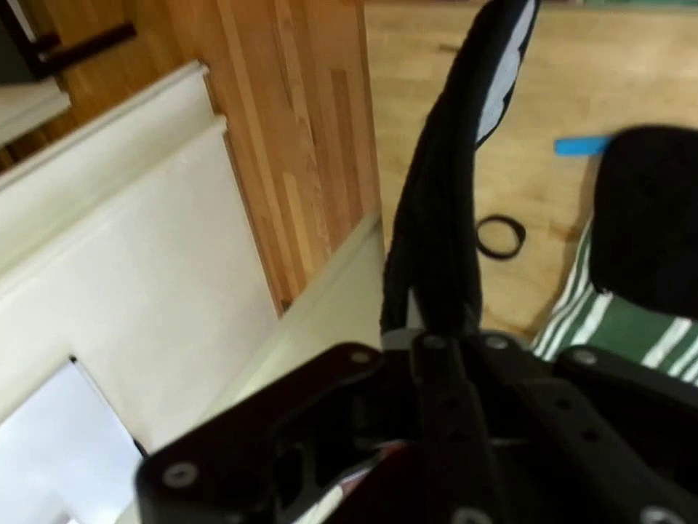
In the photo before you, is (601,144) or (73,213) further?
(73,213)

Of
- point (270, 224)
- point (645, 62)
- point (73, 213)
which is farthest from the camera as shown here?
point (270, 224)

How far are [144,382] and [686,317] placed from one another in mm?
1893

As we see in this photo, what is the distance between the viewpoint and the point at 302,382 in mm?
110

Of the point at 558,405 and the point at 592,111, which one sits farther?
the point at 592,111

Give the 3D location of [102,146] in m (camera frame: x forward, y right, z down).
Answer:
(1.657, -0.776, -0.362)

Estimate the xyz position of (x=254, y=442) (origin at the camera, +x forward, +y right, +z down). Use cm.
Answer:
(9.3, -1.6, 3.1)

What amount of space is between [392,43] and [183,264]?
1667 millimetres

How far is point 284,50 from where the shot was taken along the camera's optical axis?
5.629ft

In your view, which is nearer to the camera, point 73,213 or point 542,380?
point 542,380

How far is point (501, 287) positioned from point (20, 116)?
238.3 centimetres

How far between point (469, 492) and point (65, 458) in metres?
2.002

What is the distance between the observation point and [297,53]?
1693 millimetres

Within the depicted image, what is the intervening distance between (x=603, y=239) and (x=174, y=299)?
179.7 cm

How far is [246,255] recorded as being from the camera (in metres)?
2.371

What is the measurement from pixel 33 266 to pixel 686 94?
1.600 meters

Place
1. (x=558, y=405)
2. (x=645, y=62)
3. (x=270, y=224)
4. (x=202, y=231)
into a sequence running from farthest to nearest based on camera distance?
(x=270, y=224), (x=202, y=231), (x=645, y=62), (x=558, y=405)

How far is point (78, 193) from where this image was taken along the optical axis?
161.7 cm

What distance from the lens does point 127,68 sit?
2.145m

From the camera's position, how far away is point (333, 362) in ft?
0.385

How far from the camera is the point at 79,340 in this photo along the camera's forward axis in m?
1.699

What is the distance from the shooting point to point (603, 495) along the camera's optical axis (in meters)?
0.074

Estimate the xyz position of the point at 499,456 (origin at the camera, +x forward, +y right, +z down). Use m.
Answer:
(0.093, 0.026, 0.034)
